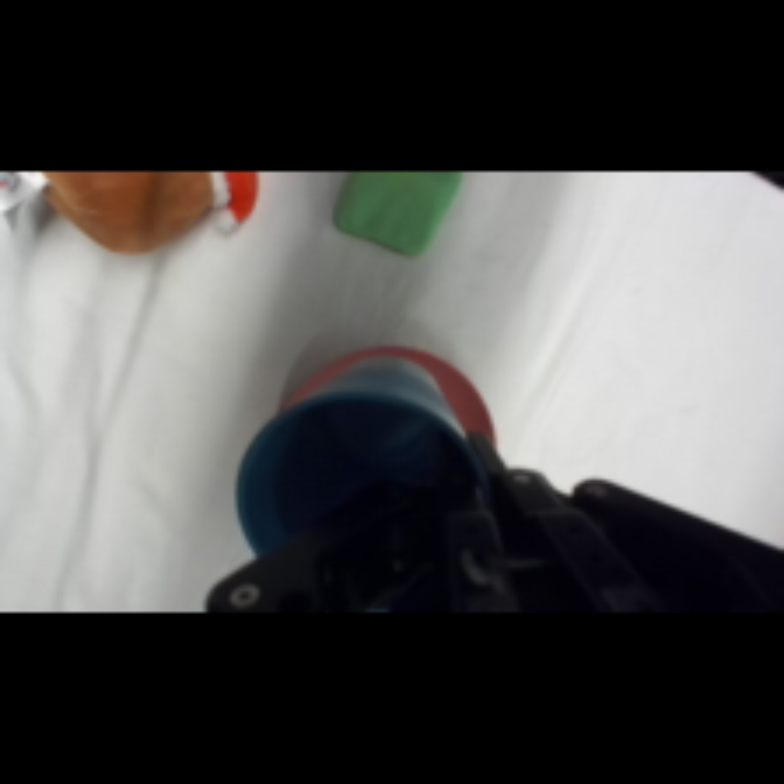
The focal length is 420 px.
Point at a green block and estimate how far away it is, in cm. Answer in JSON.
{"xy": [404, 215], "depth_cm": 32.3}
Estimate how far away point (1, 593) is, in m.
0.325
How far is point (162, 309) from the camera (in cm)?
32.0
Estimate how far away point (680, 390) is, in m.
0.452
